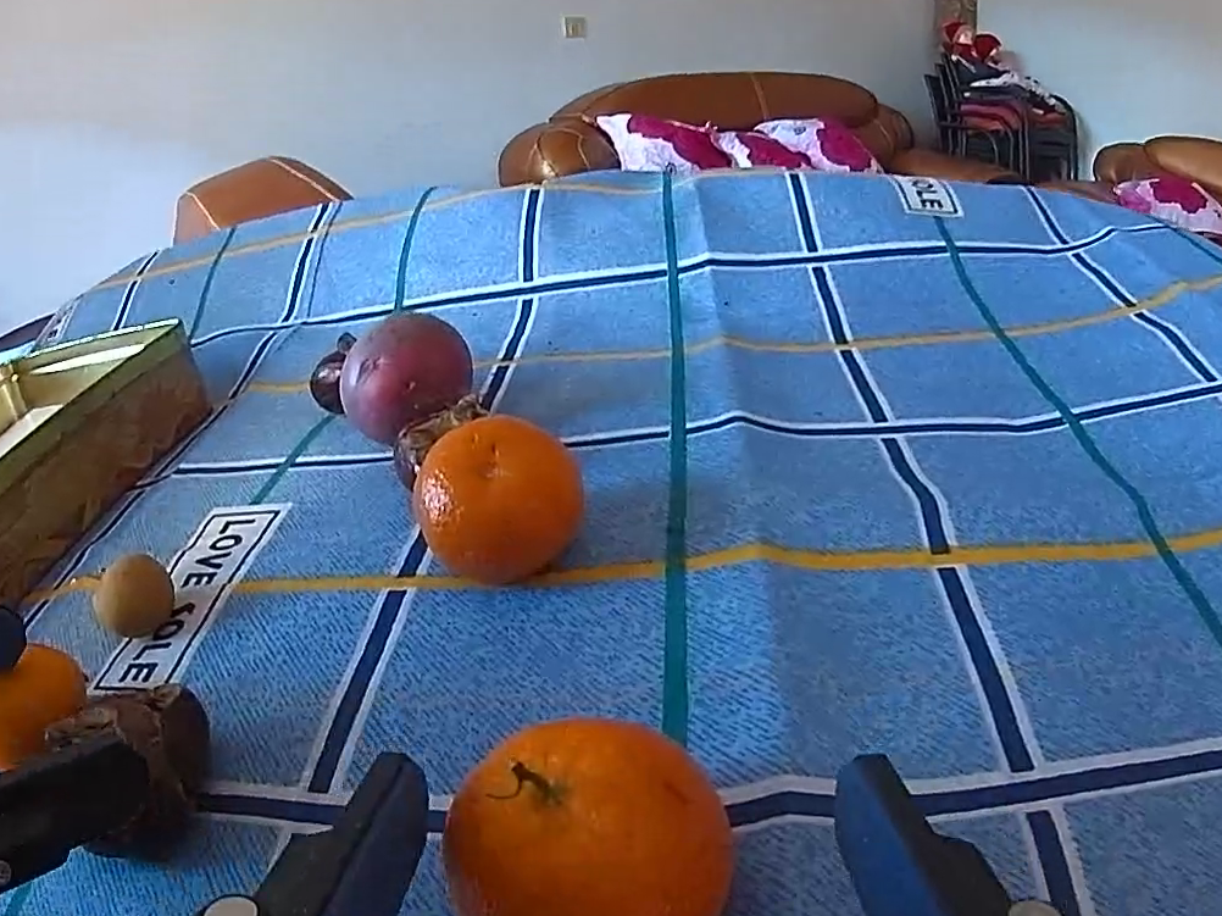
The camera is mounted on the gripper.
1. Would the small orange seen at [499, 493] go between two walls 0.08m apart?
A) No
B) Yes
B) Yes
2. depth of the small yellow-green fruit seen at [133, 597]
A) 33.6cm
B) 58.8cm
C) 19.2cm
C) 19.2cm
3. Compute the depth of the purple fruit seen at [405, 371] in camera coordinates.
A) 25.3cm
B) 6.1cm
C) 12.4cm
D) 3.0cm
A) 25.3cm
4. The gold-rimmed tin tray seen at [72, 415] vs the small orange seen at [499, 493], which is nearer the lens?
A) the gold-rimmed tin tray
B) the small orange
B) the small orange
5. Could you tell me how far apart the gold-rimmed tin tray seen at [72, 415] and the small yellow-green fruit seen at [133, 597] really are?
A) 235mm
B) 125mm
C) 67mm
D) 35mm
B) 125mm
